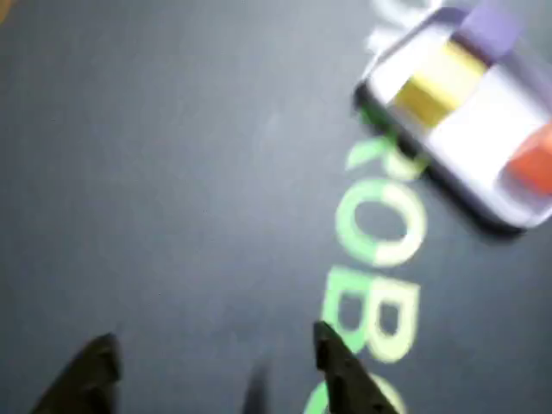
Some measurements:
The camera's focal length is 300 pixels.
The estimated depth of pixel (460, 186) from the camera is 17 cm.
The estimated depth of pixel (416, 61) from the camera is 19 cm.
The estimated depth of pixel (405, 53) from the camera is 20 cm.
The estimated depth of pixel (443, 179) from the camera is 17 cm.
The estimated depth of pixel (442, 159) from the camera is 17 cm.
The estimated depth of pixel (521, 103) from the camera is 19 cm.
